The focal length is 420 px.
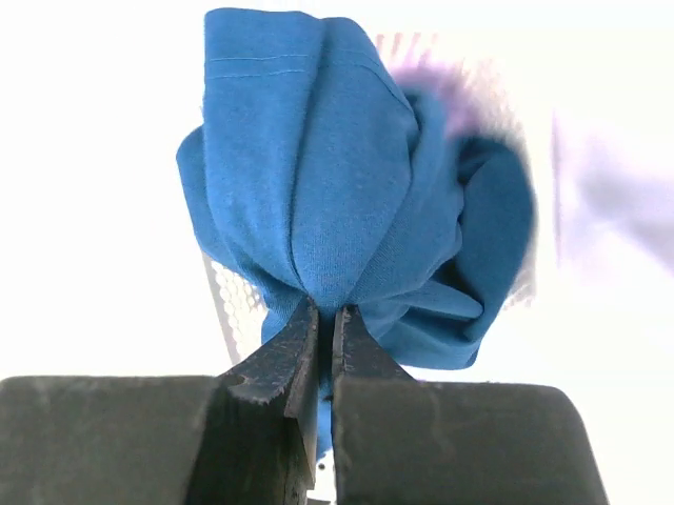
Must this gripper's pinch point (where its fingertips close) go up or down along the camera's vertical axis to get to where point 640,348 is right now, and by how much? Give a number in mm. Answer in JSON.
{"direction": "down", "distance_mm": 58}

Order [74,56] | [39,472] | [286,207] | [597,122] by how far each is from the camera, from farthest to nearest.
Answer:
[74,56]
[597,122]
[286,207]
[39,472]

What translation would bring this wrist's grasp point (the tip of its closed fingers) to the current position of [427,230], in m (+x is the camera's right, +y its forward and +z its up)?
(0.038, 0.016, 0.026)

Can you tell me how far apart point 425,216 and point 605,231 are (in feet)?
0.660

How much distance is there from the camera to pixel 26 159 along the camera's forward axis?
35.3 centimetres

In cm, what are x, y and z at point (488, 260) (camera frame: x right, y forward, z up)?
(9.5, 27.4, -0.7)

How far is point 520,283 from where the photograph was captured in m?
0.312

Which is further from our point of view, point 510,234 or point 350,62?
point 510,234

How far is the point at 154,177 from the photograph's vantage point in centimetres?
35.7

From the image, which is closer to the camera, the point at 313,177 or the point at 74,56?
the point at 313,177

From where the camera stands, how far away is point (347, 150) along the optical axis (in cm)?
13.6

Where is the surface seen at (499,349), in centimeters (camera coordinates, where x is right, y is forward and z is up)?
(12.8, 34.3, -8.3)

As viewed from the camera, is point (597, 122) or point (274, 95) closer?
point (274, 95)

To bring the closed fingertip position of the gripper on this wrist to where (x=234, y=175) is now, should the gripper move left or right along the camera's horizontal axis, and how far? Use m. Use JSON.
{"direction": "left", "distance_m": 0.031}

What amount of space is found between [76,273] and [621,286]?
463 mm

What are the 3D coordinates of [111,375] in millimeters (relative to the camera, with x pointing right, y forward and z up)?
(-238, 417, -127)

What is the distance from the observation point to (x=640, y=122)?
27.5cm

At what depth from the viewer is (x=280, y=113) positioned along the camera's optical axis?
13.7cm

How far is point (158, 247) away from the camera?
37.5 cm

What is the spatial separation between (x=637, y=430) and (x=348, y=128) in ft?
1.174

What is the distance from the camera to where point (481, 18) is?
28.2 cm

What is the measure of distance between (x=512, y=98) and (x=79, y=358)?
45.2 cm

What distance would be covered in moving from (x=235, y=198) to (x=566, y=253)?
256mm

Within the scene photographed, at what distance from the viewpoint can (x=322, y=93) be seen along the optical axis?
0.142m

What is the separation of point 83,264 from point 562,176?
40.8cm

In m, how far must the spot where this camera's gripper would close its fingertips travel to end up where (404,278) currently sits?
0.028

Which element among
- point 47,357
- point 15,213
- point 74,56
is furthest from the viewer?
point 47,357
